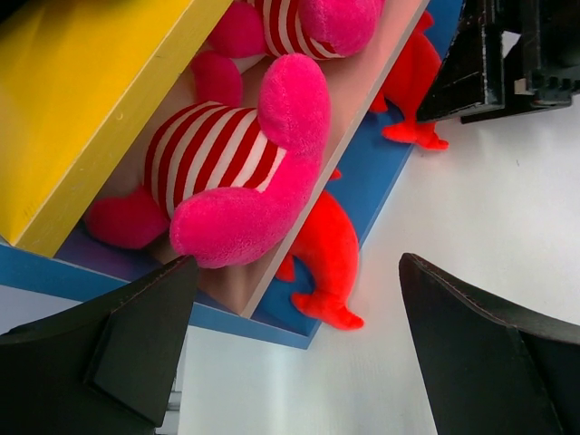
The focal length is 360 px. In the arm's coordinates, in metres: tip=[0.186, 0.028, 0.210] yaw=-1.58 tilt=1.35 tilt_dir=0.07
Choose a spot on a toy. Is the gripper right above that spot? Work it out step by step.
Toy: pixel (324, 245)
Spot straight below the gripper: (376, 332)
Gap right in the image ≈ -0.026 m
Gap up in the image ≈ 0.063 m
Image right, in the arm's axes = (cos(yaw), sin(yaw)) = (cos(-1.58), sin(-1.58)) = (-0.009, -1.000)
Image up, in the arm's axes = (-sin(yaw), cos(yaw)) = (1.000, -0.009)
Move = gap right · image right + gap up · image up = -0.026 · (-0.009, -1.000) + 0.063 · (1.000, -0.009) = (0.063, 0.025) m
Goal = tip + move = (0.186, 0.028) + (0.063, 0.025) = (0.249, 0.053) m
Distance to move = √(0.063² + 0.025²) = 0.068 m
Lined up (within 0.02 m)? 0.068 ≥ 0.02, so no
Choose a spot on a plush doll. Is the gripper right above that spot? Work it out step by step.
Plush doll: pixel (230, 177)
Spot straight below the gripper: (376, 332)
Gap right in the image ≈ -0.030 m
Gap up in the image ≈ 0.045 m
Image right, in the arm's axes = (cos(yaw), sin(yaw)) = (cos(-1.58), sin(-1.58)) = (-0.009, -1.000)
Image up, in the arm's axes = (-sin(yaw), cos(yaw)) = (1.000, -0.009)
Move = gap right · image right + gap up · image up = -0.030 · (-0.009, -1.000) + 0.045 · (1.000, -0.009) = (0.045, 0.030) m
Goal = tip + move = (0.186, 0.028) + (0.045, 0.030) = (0.231, 0.058) m
Distance to move = √(0.045² + 0.030²) = 0.054 m
Lined up (within 0.02 m)? 0.054 ≥ 0.02, so no
